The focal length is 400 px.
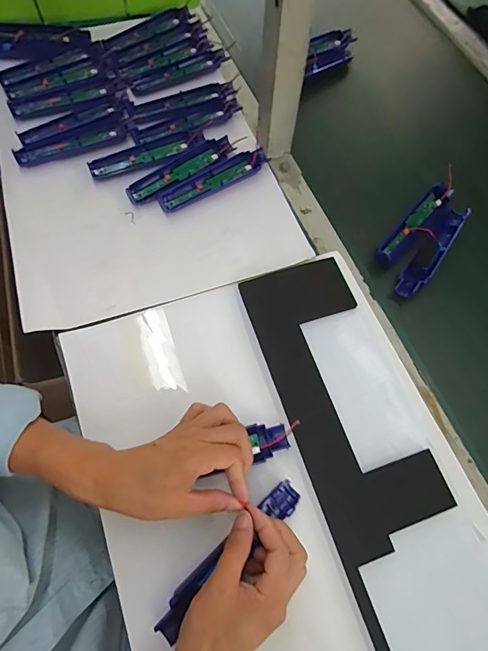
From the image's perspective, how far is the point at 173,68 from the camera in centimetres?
66.2

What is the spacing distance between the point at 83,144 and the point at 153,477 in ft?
1.582

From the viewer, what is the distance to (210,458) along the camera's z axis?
13.25 inches

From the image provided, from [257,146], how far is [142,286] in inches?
10.67

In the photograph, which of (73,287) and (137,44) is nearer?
(73,287)

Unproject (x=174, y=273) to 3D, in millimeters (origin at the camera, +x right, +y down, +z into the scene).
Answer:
(-89, -66, 507)

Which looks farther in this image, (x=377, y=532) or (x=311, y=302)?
(x=311, y=302)

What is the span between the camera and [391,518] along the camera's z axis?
0.402 m

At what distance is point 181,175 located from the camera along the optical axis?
1.869 feet

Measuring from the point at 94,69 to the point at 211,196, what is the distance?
31.1cm

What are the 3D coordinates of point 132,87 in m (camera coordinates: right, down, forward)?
(-0.177, -0.378, 0.633)

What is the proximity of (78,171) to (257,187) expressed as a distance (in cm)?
25.2

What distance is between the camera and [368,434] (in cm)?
43.5

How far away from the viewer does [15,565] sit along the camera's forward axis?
300 mm

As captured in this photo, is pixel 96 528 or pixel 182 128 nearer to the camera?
pixel 96 528

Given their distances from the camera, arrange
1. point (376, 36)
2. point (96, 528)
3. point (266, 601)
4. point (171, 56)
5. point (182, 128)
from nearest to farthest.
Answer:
1. point (266, 601)
2. point (96, 528)
3. point (182, 128)
4. point (171, 56)
5. point (376, 36)

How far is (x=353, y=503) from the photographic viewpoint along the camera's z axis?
0.406 meters

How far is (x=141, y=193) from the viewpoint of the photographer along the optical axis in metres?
0.547

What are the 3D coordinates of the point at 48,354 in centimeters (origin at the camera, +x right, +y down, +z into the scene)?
(-43.2, 6.3, 88.0)

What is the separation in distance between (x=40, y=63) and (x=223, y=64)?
0.965 feet

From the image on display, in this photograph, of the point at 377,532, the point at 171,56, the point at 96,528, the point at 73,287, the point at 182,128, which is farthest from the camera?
the point at 171,56

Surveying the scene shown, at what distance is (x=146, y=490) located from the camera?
1.078 ft

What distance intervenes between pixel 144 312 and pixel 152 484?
220mm
